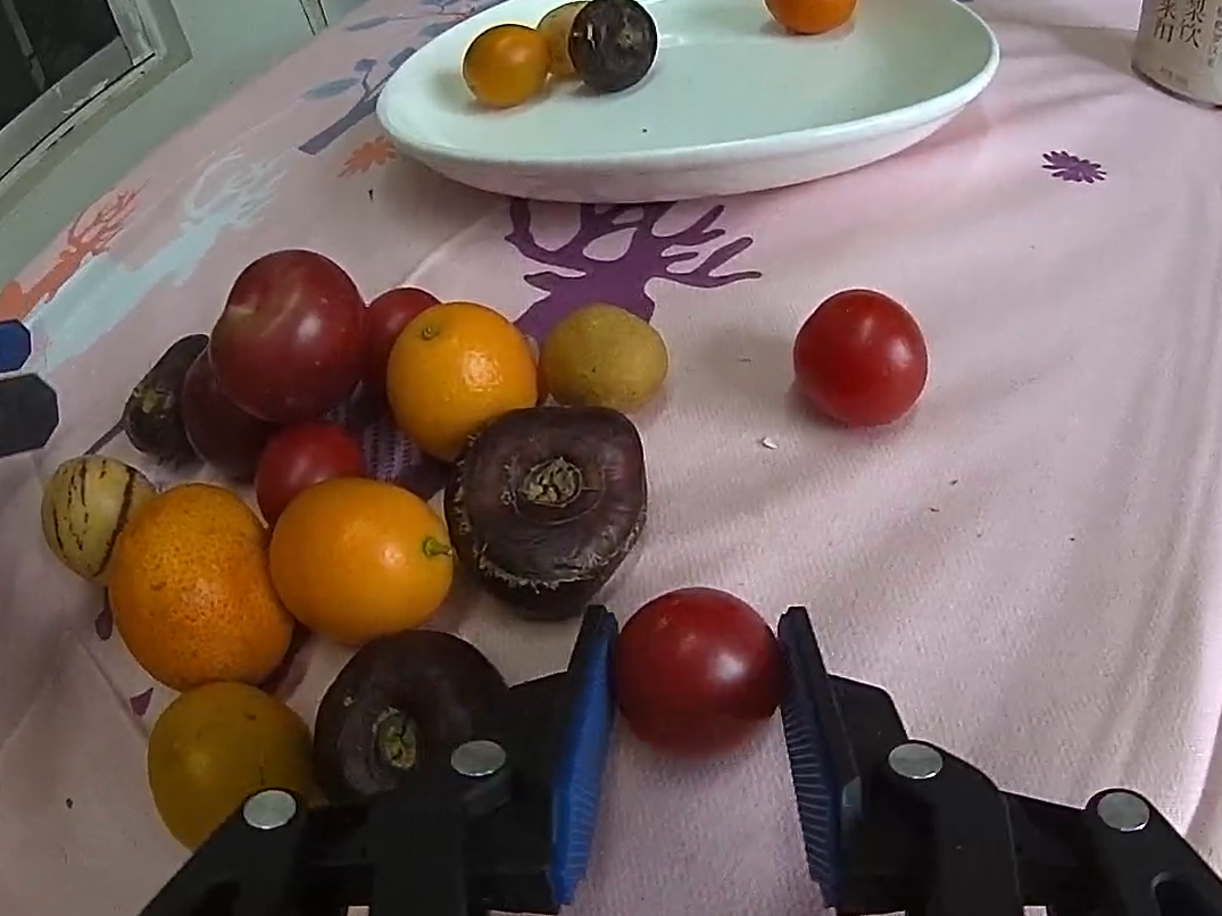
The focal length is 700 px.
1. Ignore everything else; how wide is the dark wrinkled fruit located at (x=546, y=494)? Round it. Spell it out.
four centimetres
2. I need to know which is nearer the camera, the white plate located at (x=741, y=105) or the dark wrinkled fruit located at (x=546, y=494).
the dark wrinkled fruit
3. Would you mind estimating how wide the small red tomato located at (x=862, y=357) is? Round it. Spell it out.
three centimetres
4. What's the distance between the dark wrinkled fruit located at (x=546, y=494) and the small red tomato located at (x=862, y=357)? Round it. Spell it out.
seven centimetres
